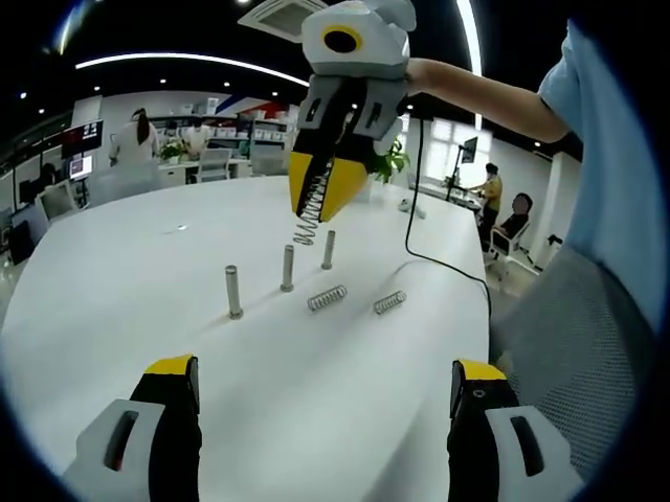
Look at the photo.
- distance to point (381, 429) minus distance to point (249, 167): -283.3cm
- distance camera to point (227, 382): 14.5cm
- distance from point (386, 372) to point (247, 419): 12.6cm
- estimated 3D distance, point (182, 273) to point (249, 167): 319.6cm
